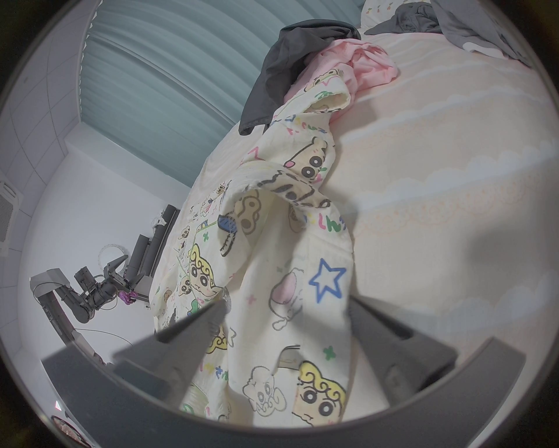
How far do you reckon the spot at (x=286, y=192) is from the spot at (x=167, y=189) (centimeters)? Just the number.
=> 287.8
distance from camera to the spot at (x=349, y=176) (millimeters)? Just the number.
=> 110
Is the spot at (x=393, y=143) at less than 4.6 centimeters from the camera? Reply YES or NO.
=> NO
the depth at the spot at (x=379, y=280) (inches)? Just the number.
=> 2.6
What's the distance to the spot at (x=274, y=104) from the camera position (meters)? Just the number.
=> 0.163
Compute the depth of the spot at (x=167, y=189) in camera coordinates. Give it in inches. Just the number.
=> 85.1
